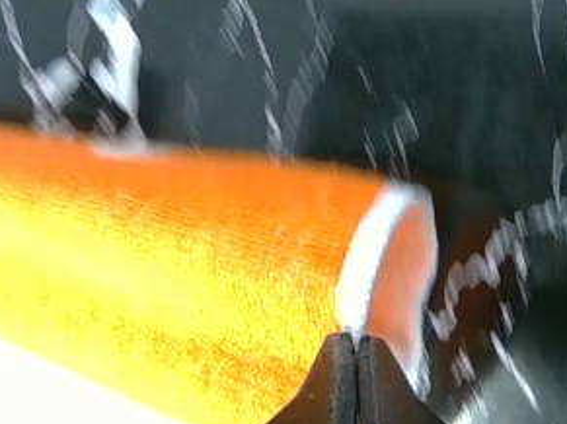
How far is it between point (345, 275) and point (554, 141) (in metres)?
0.056

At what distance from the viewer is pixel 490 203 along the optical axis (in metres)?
0.171

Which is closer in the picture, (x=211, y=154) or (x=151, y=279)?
(x=151, y=279)

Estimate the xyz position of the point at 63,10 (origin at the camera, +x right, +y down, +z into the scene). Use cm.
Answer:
(-7.0, -6.4, 25.7)

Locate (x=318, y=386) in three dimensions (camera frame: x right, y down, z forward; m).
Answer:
(0.005, 0.026, 0.113)

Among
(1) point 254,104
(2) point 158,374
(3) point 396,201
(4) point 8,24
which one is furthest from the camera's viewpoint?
(4) point 8,24

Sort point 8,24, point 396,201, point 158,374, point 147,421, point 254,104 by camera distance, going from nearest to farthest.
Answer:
1. point 396,201
2. point 158,374
3. point 254,104
4. point 147,421
5. point 8,24

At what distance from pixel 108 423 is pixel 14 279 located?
69 mm

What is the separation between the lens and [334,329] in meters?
0.149

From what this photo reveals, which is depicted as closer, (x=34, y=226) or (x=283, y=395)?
(x=283, y=395)

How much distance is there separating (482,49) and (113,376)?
0.115 meters

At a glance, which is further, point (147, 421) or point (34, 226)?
point (147, 421)

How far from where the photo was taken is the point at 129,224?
0.179 m

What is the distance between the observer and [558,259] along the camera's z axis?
0.161 m

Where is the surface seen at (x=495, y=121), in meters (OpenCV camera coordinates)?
(0.048, -0.020, 0.170)

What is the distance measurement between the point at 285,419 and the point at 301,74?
0.393 ft

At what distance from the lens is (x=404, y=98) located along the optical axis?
18.4 centimetres

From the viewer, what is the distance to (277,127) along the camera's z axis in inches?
8.13

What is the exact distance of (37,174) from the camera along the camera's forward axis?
0.200m

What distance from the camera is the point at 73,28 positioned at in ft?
0.836

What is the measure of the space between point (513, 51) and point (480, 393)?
7.9cm

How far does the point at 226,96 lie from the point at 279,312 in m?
0.082

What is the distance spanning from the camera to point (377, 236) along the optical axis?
149 millimetres
